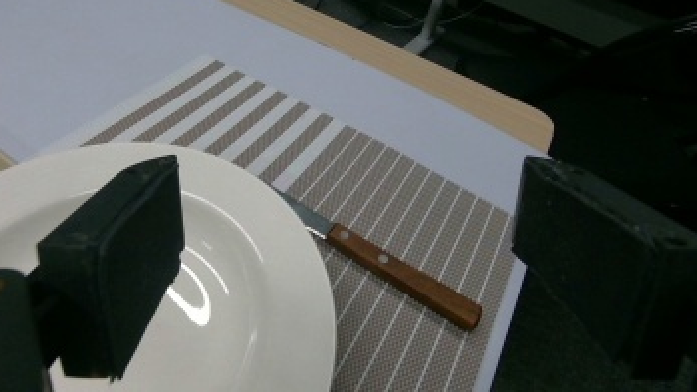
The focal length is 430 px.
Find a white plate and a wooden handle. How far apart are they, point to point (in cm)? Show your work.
White plate: at (239, 335), depth ≈ 20.7 cm
Wooden handle: at (425, 289), depth ≈ 24.7 cm
Offset in the image plane ≈ 10.0 cm
Depth offset = 24.7 − 20.7 = 4.0 cm
Distance = √(offset in the image plane² + depth offset²) = √(10.0² + 4.0²) = 10.8 cm
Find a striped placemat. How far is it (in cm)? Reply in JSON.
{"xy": [212, 110], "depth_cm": 34.4}
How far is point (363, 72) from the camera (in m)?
0.41
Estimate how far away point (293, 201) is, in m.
0.29
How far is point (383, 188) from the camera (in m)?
0.31
